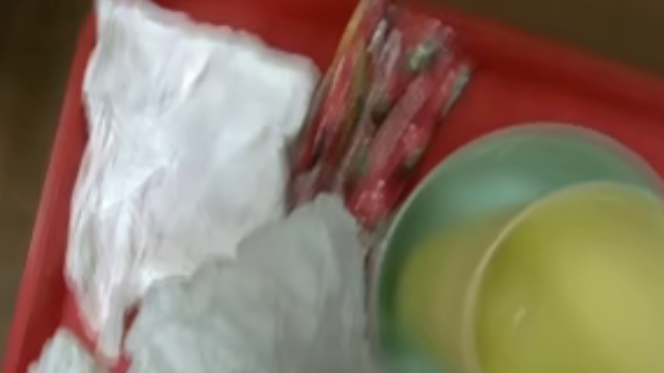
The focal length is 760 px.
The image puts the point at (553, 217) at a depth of 8.5 inches.
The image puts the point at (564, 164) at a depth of 10.2 inches.
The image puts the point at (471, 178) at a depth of 9.9 inches.
